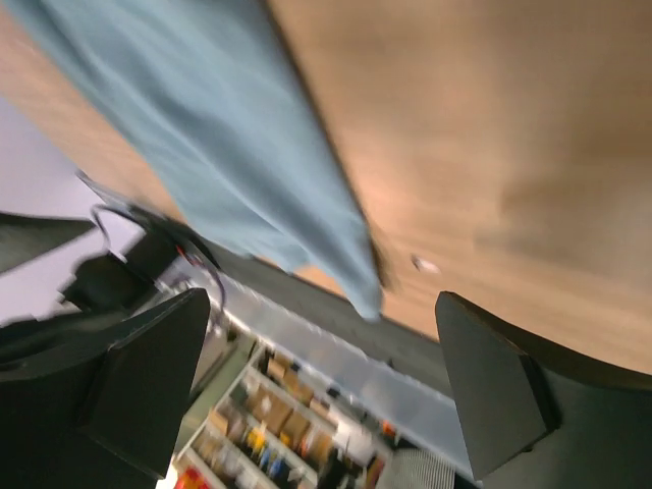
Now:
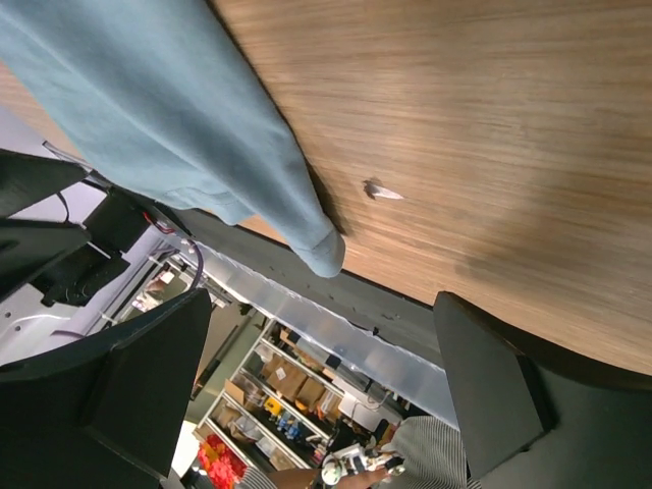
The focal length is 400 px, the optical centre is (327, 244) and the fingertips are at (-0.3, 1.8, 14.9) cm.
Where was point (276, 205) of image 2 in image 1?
[343, 264]
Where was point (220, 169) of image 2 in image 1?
[296, 231]
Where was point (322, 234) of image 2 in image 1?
[370, 287]
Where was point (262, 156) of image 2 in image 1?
[332, 225]
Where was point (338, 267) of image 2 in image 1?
[377, 311]
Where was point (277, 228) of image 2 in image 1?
[339, 281]
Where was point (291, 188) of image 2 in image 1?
[353, 252]
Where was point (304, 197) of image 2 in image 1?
[364, 260]
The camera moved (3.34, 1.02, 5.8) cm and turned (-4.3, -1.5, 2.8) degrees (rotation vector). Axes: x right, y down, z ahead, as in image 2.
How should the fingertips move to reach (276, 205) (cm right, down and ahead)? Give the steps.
Match in image 1: (343, 264)
Lens distortion: small
Corrected for the turn = (343, 264) rotated by (4.3, 1.5, -2.8) degrees = (354, 233)
Parallax in x = 354 - 276 = 78 px
Pixels from centre = 354 - 327 = 27 px
Depth = (focal length × move right - pixels from centre × move ahead) / parallax = (400 × 3.34 - 27 × 5.8) / 78 = (1336 - 156.6) / 78 = 1179.4 / 78 = 15.1 cm
Right of the camera = (x - centre x) × depth / focal length = (276 - 327) × 15.1 / 400 = -1.9 cm
Down from the camera = (y - centre y) × depth / focal length = (205 - 244) × 15.1 / 400 = -1.5 cm
From the fingertips = (right, down, depth) - fingertips = (-1.9, -1.5, 15.1) - (-0.3, 1.8, 14.9) = (-1.6, -3.3, 0.2) cm
Between the fingers? no
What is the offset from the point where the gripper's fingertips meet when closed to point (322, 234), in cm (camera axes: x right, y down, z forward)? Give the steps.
Match in image 1: (370, 287)
Lens distortion: small
Corrected for the turn = (370, 287) rotated by (4.3, 1.5, -2.8) degrees = (382, 255)
Parallax in x = 382 - 322 = 60 px
Pixels from centre = 382 - 327 = 55 px
Depth = (focal length × move right - pixels from centre × move ahead) / parallax = (400 × 3.34 - 55 × 5.8) / 60 = (1336 - 319) / 60 = 1017 / 60 = 16.9 cm
Right of the camera = (x - centre x) × depth / focal length = (322 - 327) × 16.9 / 400 = -0.2 cm
Down from the camera = (y - centre y) × depth / focal length = (234 - 244) × 16.9 / 400 = -0.4 cm
From the fingertips = (right, down, depth) - fingertips = (-0.2, -0.4, 16.9) - (-0.3, 1.8, 14.9) = (0.1, -2.2, 2.0) cm
Between the fingers? no
